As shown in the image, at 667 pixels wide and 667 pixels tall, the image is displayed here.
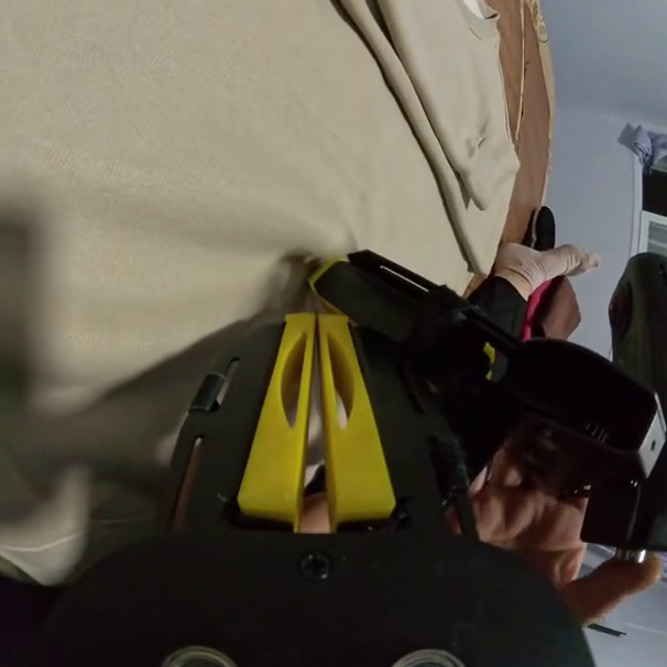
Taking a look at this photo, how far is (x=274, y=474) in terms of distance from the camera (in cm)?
6.8

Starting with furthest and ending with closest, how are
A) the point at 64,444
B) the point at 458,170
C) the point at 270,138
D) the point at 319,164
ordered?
1. the point at 458,170
2. the point at 319,164
3. the point at 270,138
4. the point at 64,444

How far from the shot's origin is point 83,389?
10.5cm

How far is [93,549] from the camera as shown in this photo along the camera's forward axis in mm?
118

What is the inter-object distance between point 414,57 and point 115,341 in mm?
277

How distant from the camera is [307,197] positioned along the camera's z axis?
0.17 metres

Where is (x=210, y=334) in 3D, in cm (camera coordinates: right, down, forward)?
(-6.1, 0.0, 14.8)

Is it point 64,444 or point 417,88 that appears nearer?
point 64,444

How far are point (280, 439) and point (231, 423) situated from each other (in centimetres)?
1.4

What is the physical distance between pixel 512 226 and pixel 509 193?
0.27 meters

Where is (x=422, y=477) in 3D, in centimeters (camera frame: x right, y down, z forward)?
(2.1, 3.4, 6.9)

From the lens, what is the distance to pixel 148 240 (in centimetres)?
11.0

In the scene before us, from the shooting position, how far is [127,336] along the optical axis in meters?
0.12

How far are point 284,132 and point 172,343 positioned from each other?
122 millimetres

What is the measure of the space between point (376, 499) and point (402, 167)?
0.807 feet

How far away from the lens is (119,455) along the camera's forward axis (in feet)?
0.41

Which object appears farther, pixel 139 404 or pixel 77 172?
pixel 139 404

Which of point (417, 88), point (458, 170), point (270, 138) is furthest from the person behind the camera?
point (458, 170)

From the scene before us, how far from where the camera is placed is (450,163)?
28.8 centimetres

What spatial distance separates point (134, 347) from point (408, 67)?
0.27 meters

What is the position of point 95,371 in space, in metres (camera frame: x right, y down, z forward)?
(-0.100, 0.017, 0.107)

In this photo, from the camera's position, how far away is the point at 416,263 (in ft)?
0.99

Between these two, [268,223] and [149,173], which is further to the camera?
[268,223]
